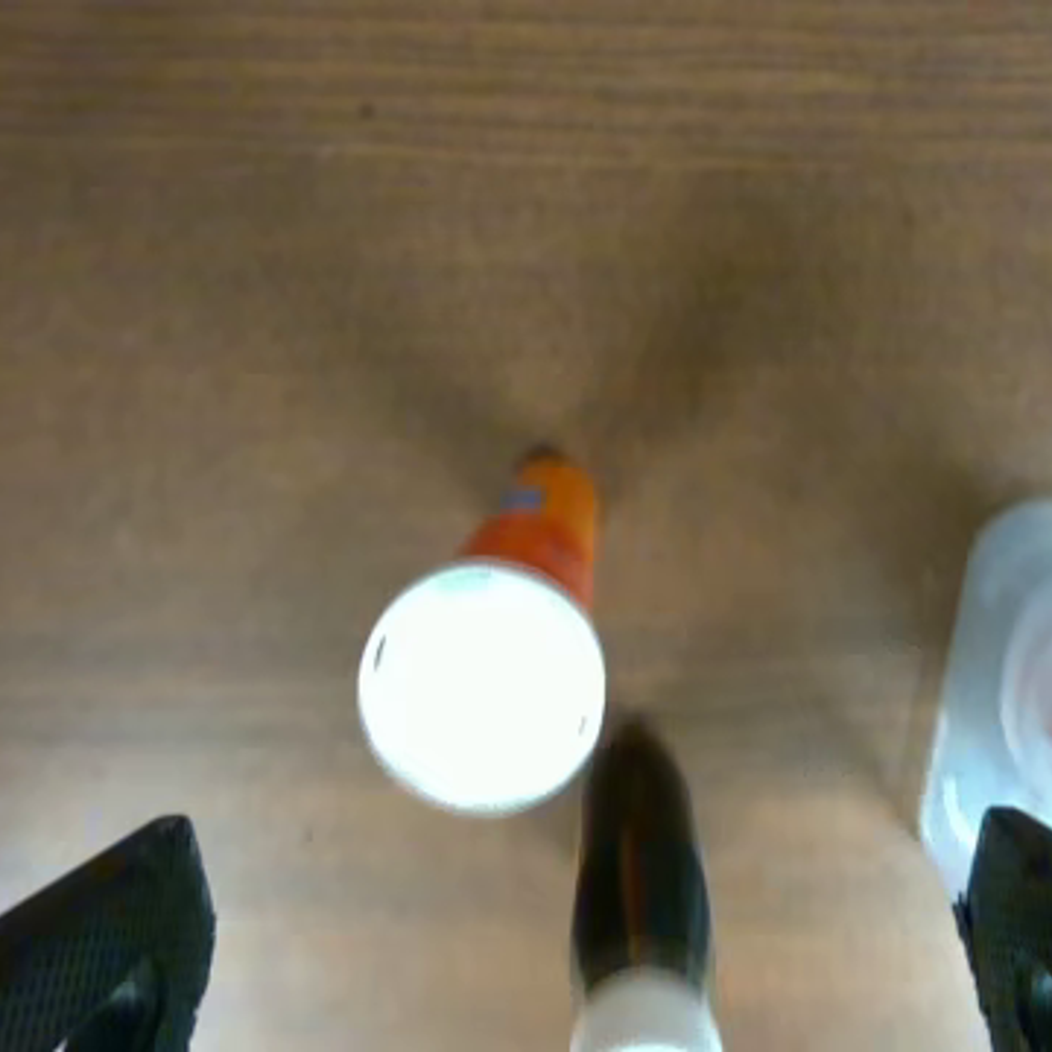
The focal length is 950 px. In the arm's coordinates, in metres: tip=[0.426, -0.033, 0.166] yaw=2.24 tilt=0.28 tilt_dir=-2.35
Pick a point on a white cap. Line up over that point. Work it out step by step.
White cap: at (480, 661)
Spot straight below the gripper: (600, 724)
Error right in the image ≈ -0.017 m
Error up in the image ≈ 0.009 m
Image right, in the arm's axes = (cos(yaw), sin(yaw)) = (cos(2.24), sin(2.24)) = (-0.620, 0.784)
Image up, in the arm's axes = (-sin(yaw), cos(yaw)) = (-0.784, -0.620)
Move = error right * image right + error up * image up = -0.017 * (-0.620, 0.784) + 0.009 * (-0.784, -0.620) = (0.003, -0.019) m
New position = tip + move = (0.426, -0.033) + (0.003, -0.019) = (0.429, -0.052) m
Length of the move = sqrt(0.003^2 + (-0.019)^2) = 0.019 m
Lined up to begin with (within 0.02 m)? 0.019 < 0.02, so yes
